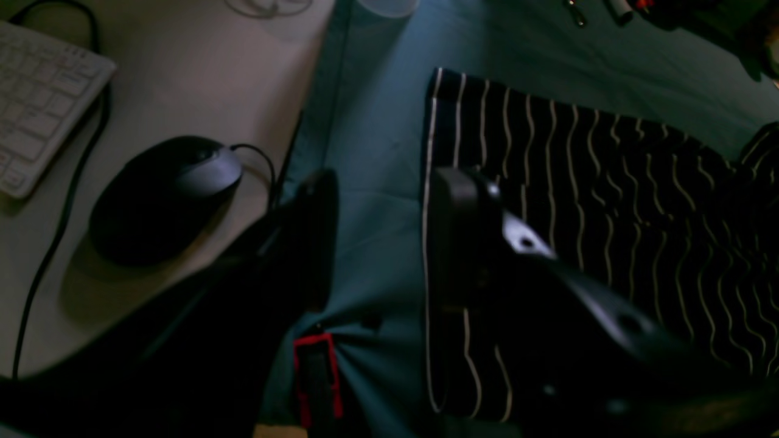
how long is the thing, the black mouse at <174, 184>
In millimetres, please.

I'd put the black mouse at <174, 184> at 104 mm.

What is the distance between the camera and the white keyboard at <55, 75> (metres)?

Roughly 0.242 m from the viewpoint.

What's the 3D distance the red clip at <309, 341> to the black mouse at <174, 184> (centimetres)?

Roughly 14.0 cm in a straight line.

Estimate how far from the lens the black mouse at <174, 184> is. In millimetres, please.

Looks like 221 mm.

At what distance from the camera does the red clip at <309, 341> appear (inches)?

Around 8.9 in.

